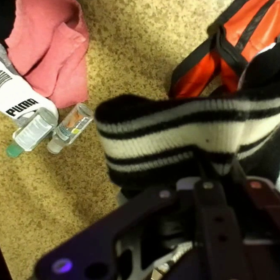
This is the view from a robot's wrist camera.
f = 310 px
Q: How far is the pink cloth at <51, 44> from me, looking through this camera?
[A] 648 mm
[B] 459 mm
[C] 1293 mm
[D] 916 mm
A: B
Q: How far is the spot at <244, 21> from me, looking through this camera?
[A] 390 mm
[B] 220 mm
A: A
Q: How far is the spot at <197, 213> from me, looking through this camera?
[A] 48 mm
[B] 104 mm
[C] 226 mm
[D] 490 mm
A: B
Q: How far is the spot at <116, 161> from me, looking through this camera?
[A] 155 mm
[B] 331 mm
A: A
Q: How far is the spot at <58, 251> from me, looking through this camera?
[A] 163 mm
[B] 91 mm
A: B
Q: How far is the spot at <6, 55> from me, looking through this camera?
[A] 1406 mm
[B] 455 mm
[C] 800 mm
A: B
